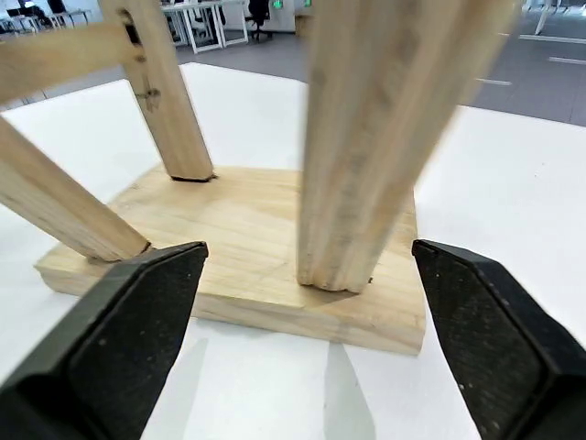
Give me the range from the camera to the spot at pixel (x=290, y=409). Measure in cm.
It's about 12.9 cm away.
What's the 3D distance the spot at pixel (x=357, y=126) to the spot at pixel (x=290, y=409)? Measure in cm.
The distance is about 12.4 cm.
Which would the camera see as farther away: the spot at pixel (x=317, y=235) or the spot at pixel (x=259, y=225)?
The spot at pixel (x=259, y=225) lies farther out.
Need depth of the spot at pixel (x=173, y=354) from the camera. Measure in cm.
I'd estimate 7.8 cm.
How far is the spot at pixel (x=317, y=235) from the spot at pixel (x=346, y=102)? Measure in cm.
roughly 5.4 cm
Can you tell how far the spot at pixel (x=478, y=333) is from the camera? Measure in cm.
Its depth is about 6.4 cm.
